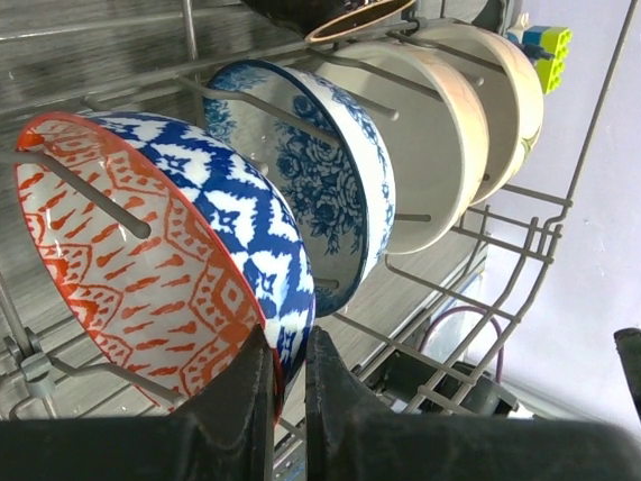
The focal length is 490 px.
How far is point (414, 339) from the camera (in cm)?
67.2
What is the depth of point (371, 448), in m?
0.033
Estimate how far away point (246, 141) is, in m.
0.257
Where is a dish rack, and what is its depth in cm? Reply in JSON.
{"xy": [26, 370], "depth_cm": 19.9}
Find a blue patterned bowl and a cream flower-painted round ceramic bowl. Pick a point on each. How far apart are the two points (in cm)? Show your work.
Blue patterned bowl: at (332, 182), depth ~ 24.9 cm
Cream flower-painted round ceramic bowl: at (451, 139), depth ~ 23.5 cm
Gap in the image plane ~ 6.0 cm
Depth gap = 24.9 - 23.5 = 1.4 cm
Total distance = sqrt(gap in the image plane**2 + depth gap**2) = sqrt(6.0**2 + 1.4**2) = 6.2 cm
